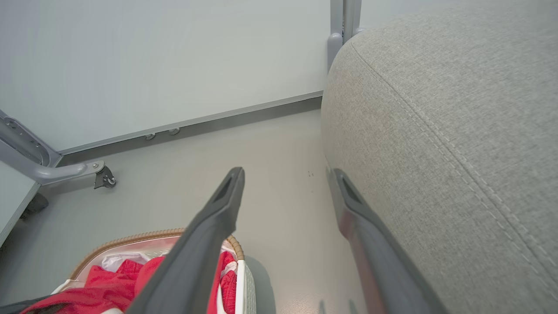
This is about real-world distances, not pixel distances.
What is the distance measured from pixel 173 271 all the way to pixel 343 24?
2.156 ft

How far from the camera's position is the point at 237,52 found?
1.810 feet

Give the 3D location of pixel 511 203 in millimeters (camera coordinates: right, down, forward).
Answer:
(138, 19, 120)

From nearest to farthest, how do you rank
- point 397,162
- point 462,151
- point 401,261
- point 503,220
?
point 401,261, point 503,220, point 462,151, point 397,162

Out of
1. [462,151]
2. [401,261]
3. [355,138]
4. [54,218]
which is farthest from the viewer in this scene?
[54,218]

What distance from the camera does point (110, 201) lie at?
0.64 m

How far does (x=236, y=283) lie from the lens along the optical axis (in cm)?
29.3

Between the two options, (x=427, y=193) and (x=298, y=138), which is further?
(x=298, y=138)

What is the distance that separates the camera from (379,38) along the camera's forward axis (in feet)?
0.87

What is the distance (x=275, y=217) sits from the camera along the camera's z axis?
0.52 meters

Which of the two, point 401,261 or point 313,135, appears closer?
point 401,261

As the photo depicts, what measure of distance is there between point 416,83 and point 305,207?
0.37 metres

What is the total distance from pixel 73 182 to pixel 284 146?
75.4 cm

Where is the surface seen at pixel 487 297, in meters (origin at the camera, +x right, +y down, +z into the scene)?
(0.124, 0.075, 0.119)

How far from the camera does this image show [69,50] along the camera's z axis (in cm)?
49.2

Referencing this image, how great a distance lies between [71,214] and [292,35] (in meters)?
0.84

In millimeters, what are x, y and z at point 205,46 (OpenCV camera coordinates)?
(-192, -320, 533)

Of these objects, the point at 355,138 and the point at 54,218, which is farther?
the point at 54,218

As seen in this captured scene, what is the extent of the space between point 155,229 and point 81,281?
216 millimetres

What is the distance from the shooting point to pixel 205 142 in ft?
2.41

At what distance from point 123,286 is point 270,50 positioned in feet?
1.98

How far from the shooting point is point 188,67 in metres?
0.57

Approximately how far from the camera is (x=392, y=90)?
0.21 meters
